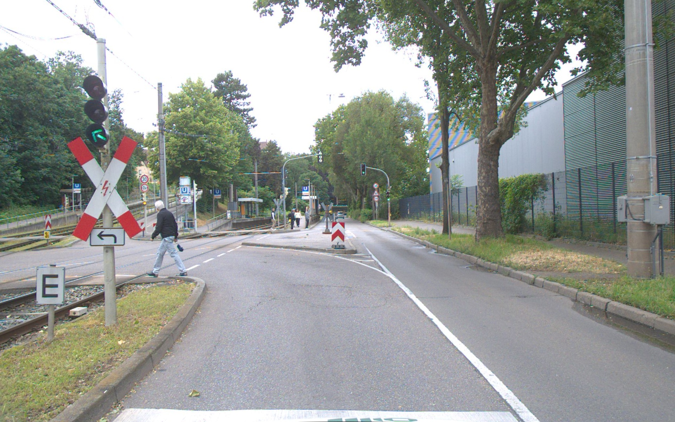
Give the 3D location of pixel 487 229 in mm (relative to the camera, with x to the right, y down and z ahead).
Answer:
(4849, 709, 19088)

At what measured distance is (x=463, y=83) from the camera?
23348mm

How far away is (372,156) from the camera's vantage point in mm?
67280

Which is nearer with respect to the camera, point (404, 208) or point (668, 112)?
point (668, 112)

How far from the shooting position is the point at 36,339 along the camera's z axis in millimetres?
7755

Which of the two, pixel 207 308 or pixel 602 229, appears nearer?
pixel 207 308

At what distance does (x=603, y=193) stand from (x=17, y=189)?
57.9 metres

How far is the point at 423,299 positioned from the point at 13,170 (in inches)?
2265

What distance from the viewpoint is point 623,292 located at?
9310 millimetres

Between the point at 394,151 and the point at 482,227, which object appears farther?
the point at 394,151

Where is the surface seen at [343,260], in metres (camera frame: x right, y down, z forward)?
(0.01, 1.60, 18.23)

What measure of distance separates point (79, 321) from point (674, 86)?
65.7 feet

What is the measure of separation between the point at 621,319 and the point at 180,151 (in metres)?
53.1

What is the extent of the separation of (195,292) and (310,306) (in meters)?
2.17

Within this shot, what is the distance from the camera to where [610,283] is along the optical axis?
34.8 feet

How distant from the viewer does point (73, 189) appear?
7932 centimetres

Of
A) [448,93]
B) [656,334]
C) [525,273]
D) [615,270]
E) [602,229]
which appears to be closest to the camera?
[656,334]

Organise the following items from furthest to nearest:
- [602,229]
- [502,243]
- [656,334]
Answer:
[602,229] → [502,243] → [656,334]

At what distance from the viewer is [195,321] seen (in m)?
7.76

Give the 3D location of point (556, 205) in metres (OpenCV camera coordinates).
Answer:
(8.77, -0.09, 23.31)

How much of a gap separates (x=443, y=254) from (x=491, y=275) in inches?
268

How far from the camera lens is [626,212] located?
1112cm

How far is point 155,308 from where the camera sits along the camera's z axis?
810cm
